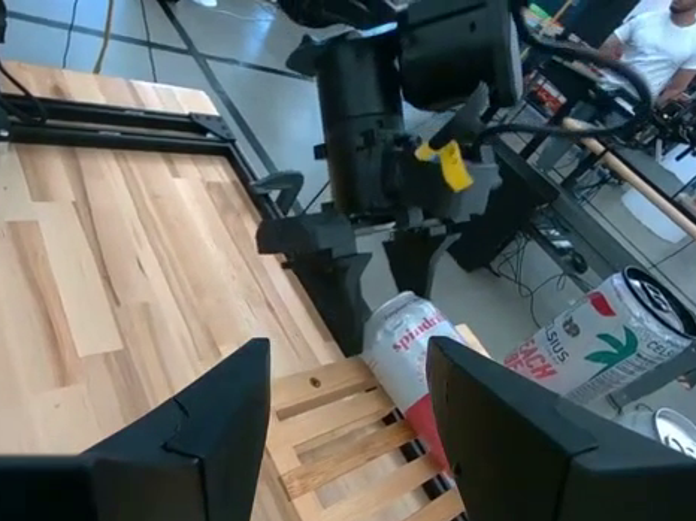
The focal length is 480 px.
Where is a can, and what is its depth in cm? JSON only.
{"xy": [626, 329], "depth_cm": 27.6}
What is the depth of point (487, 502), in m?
0.079
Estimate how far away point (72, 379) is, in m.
0.422
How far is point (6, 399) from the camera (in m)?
0.387
